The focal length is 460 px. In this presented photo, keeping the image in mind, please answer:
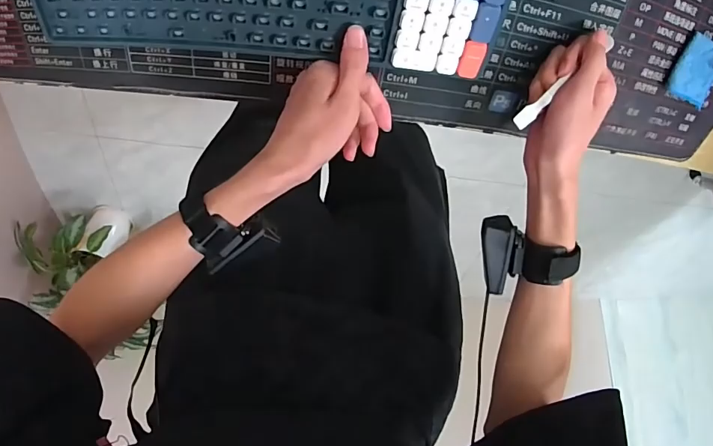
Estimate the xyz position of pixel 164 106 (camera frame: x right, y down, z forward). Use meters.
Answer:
(-0.657, -0.395, 1.443)

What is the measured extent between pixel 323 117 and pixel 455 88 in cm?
13.5

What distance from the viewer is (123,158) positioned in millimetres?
1672

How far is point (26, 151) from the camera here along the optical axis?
159.3 centimetres

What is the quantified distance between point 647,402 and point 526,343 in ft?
7.031

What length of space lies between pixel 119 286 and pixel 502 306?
348 millimetres

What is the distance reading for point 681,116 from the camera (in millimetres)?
413

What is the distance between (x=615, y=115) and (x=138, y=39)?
47.8 cm

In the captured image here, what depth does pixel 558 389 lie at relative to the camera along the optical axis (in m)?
0.391

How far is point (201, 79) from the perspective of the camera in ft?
1.296

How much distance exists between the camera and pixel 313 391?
411 mm

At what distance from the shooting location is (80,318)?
12.58 inches

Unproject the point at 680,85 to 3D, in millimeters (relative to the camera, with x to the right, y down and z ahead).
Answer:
(335, -117, 363)

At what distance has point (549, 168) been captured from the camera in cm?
35.6

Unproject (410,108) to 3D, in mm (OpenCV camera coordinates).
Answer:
(52, -105, 418)

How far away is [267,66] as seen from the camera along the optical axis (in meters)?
0.380
